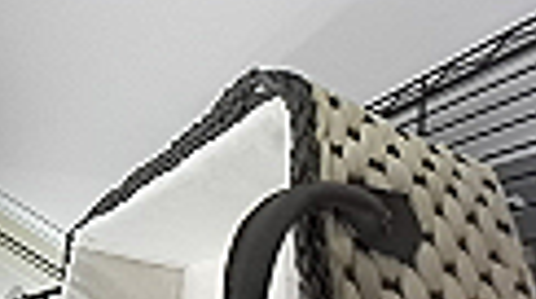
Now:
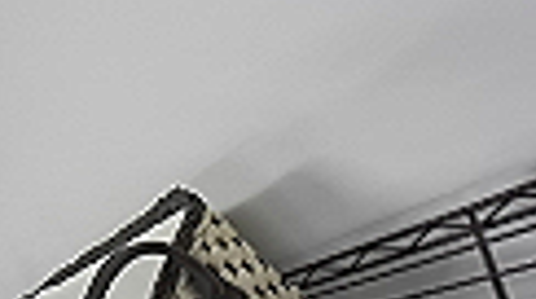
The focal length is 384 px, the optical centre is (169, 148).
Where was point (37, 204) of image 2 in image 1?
[188, 44]
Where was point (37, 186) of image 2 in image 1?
[189, 24]
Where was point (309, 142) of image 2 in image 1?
out of view
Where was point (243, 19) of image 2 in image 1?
out of view
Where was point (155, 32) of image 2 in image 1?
out of view
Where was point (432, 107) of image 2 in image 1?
out of view
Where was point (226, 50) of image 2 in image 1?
out of view
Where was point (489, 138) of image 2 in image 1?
out of view
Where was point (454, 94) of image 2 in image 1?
out of view
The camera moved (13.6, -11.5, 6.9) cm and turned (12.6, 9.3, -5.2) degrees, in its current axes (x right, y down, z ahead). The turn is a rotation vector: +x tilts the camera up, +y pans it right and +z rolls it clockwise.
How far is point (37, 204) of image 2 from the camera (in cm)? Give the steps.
In image 1: (188, 44)
Lens distortion: small
Without the rotation = (188, 44) rotated by (-12.6, -9.3, 5.2) degrees = (131, 130)
Disparity in x = 131 - 37 = 94 px
Pixels from centre = 131 - 169 = -38 px
Depth = (focal length * move right - pixels from centre * move ahead) / disparity = (384 * 13.6 - (-38) * 6.9) / 94 = (5222.4 - (-262.2)) / 94 = 5484.6 / 94 = 58.3 cm
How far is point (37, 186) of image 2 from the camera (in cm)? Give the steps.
In image 1: (189, 24)
Lens distortion: small
Without the rotation = (189, 24) rotated by (-12.6, -9.3, 5.2) degrees = (134, 112)
Disparity in x = 134 - 37 = 97 px
Pixels from centre = 134 - 169 = -35 px
Depth = (focal length * move right - pixels from centre * move ahead) / disparity = (384 * 13.6 - (-35) * 6.9) / 97 = (5222.4 - (-241.5)) / 97 = 5463.9 / 97 = 56.3 cm
